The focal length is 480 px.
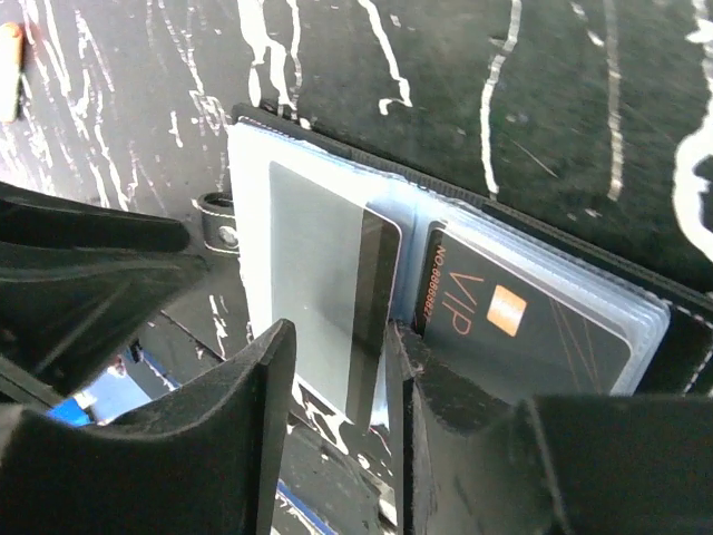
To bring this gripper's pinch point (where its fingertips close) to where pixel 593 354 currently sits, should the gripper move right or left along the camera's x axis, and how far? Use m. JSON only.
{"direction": "right", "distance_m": 0.059}

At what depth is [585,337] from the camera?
0.107 meters

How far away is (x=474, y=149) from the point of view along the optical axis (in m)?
0.116

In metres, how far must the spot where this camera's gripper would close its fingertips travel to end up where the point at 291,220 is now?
0.039

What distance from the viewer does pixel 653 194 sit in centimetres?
9.2

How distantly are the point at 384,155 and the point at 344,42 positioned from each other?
3.2 cm

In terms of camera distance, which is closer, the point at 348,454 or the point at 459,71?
the point at 459,71

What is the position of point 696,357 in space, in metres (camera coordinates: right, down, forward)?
(0.068, 0.018, 0.095)

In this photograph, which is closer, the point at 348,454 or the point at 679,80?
the point at 679,80

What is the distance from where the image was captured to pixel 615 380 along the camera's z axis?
0.106 m

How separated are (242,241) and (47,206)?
0.261ft

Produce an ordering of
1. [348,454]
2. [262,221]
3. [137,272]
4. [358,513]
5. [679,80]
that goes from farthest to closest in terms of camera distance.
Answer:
[358,513], [348,454], [137,272], [262,221], [679,80]

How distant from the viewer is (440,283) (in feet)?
0.425

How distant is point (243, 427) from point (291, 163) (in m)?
0.088

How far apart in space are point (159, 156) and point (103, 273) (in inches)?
3.15

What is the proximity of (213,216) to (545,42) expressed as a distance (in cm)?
14.9

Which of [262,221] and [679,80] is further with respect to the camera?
[262,221]

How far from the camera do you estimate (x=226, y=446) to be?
0.074 m

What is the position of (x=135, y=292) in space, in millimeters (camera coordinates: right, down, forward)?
(-91, 10, 200)

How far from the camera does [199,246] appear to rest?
0.801 ft

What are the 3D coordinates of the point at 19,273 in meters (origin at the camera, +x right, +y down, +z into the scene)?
(-0.108, 0.002, 0.154)

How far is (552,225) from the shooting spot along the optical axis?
0.109m

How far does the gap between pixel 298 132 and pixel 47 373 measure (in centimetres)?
13.2

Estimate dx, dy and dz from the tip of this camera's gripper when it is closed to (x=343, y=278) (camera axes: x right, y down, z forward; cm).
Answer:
(0.2, -1.6, 0.4)

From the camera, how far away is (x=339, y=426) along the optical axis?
0.700ft

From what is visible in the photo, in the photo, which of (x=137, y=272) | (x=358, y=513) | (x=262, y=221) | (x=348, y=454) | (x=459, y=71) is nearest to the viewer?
(x=459, y=71)

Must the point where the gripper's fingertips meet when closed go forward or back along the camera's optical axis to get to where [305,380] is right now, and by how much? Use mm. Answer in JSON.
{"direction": "forward", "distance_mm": 45}
